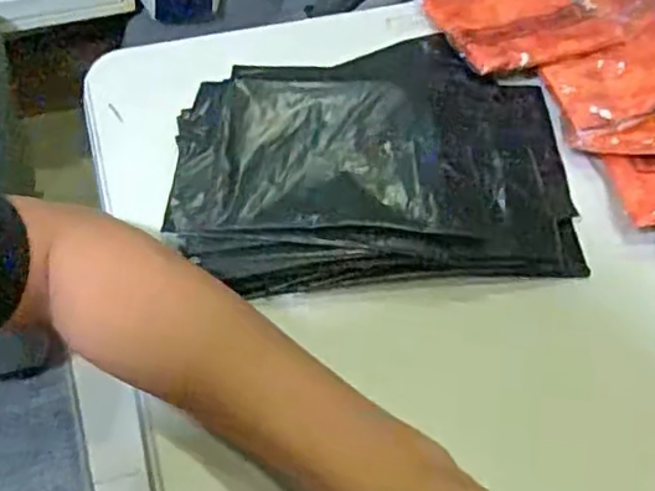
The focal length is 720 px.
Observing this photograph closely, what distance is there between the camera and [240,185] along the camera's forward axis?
48.3cm

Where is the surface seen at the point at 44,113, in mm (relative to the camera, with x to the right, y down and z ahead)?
(-563, -263, 1391)

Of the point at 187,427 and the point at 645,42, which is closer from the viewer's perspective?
the point at 187,427

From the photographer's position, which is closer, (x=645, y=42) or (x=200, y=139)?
(x=200, y=139)

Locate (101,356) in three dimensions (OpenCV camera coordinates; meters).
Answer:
(-0.125, 0.061, 0.390)

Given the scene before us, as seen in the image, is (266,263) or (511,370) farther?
(511,370)

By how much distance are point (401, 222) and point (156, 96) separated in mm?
264

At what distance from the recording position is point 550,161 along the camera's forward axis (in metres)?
0.535

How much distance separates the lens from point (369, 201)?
1.545ft

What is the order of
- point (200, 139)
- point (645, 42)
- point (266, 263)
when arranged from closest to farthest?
point (266, 263)
point (200, 139)
point (645, 42)

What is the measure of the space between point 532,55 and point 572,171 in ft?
0.365

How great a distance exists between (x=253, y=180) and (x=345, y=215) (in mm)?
69

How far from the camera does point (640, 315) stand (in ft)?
1.597

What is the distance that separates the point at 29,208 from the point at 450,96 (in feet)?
1.023

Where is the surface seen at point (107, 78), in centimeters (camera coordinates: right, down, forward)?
(-18.0, -13.7, 57.8)

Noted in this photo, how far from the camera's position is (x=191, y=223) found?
0.466 m

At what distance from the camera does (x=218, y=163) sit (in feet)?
1.611

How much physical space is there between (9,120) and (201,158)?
40.97 inches

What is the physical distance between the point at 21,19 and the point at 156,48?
0.815 metres

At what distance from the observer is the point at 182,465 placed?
39.0 cm

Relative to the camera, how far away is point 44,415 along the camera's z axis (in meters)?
1.153

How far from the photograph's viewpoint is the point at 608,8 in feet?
2.060

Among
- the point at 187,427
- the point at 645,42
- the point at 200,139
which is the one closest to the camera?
the point at 187,427
